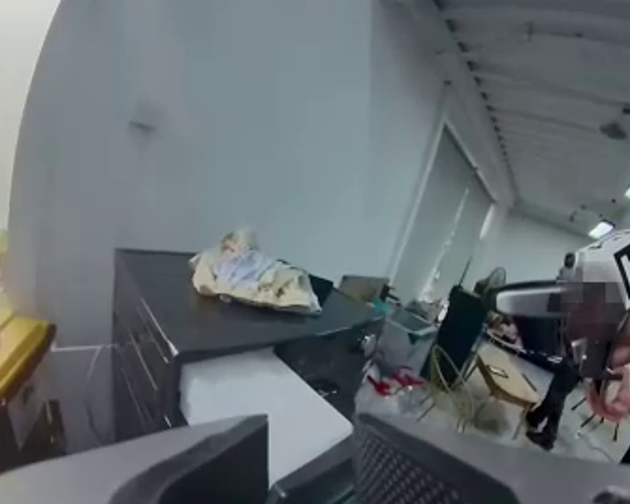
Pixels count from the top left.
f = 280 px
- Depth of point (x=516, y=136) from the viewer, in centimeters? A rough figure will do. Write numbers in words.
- Two hundred ninety-two centimetres
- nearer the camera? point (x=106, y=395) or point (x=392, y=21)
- Point (x=106, y=395)
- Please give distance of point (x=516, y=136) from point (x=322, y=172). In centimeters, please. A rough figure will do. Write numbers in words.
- Two hundred ninety-five centimetres
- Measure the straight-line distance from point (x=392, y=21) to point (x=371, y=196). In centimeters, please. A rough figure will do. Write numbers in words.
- One hundred eleven centimetres
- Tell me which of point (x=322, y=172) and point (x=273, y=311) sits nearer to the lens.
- Point (x=273, y=311)
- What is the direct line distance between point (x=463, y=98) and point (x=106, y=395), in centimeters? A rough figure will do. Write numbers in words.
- Three hundred twenty-one centimetres
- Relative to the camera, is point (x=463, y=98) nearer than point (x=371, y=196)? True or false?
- False
